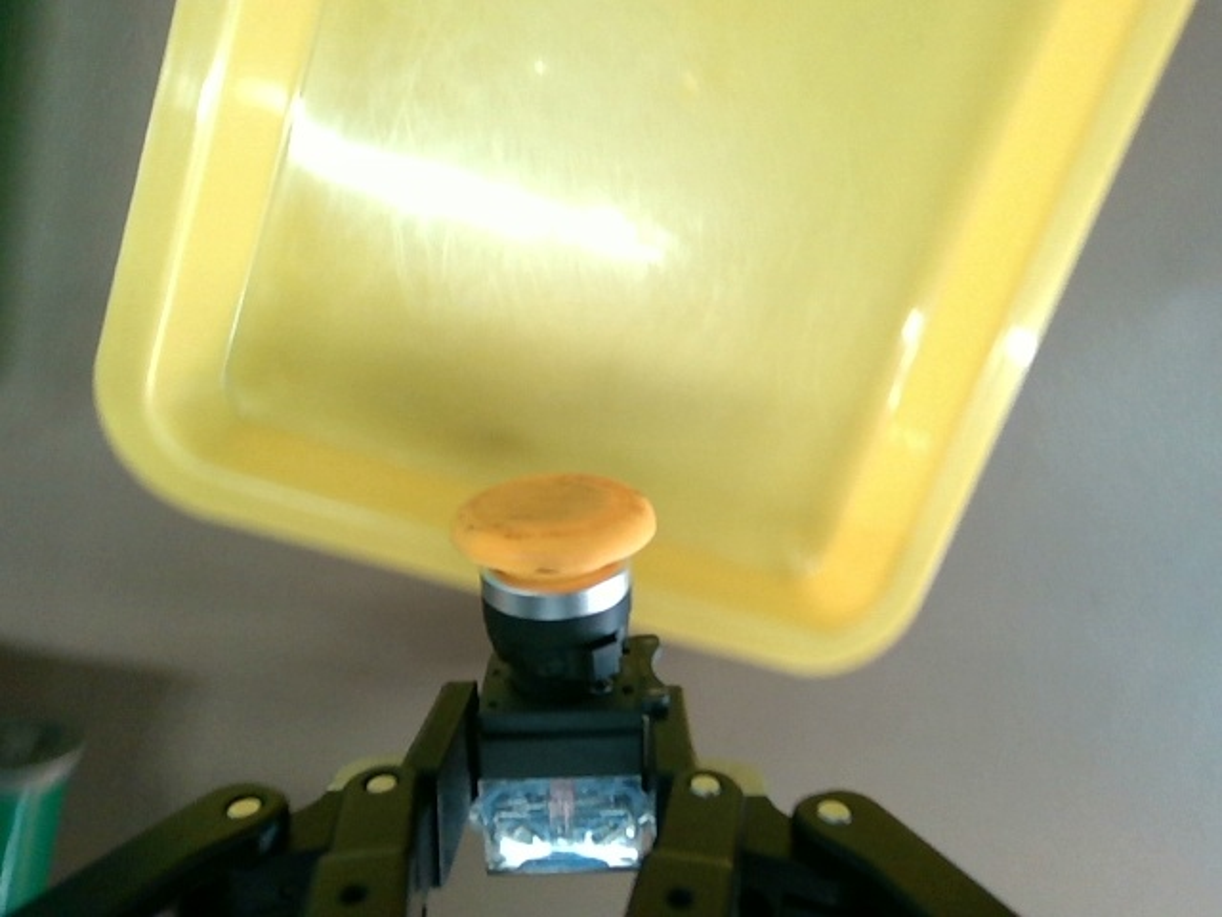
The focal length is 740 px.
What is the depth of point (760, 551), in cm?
27.4
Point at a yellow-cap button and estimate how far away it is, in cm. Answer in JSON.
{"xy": [554, 633], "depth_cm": 14.1}
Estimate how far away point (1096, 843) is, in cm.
33.9
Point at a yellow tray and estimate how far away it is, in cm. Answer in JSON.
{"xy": [230, 287], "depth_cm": 21.7}
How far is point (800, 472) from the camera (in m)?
0.269
